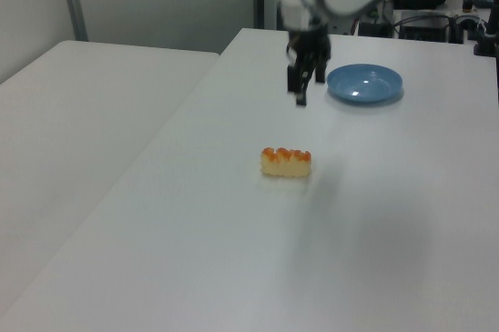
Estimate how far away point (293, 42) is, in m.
1.052
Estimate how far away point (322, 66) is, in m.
1.152
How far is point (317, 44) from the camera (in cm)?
104.1
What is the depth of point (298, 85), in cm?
106.6
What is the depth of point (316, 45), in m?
1.043
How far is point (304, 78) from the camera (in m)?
1.086
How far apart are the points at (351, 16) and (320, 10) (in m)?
0.109
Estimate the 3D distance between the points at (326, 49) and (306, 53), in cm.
10.5
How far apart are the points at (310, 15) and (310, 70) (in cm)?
12.0
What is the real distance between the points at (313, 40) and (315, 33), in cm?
1.4
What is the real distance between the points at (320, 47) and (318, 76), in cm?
12.8
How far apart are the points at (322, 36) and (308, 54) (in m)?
0.043
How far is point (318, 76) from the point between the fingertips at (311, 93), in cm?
4.5
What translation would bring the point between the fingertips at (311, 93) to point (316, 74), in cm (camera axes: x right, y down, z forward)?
1.3, -4.3, 1.6
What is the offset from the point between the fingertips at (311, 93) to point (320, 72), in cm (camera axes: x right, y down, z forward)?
1.9, -4.5, 0.8
